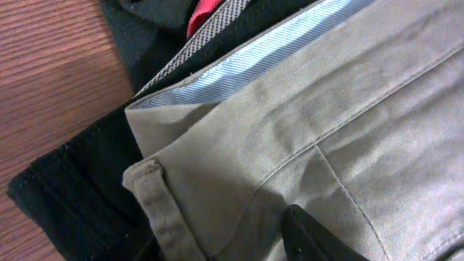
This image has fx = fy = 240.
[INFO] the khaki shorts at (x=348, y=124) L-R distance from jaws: right 0.05 m
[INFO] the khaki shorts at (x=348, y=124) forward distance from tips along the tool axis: 0.03 m
